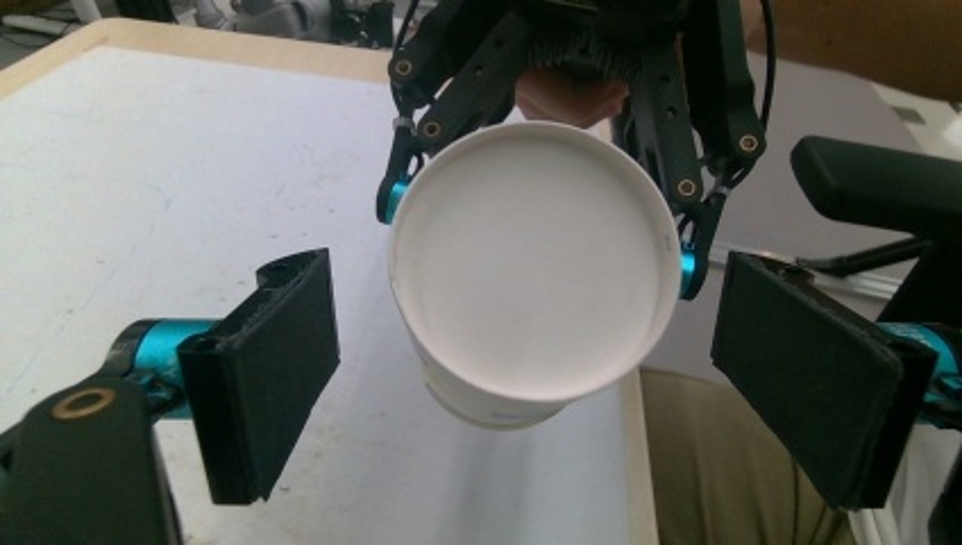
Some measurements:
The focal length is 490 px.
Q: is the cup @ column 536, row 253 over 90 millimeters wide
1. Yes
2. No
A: 2. No
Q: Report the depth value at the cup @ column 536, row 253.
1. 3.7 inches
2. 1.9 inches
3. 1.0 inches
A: 1. 3.7 inches
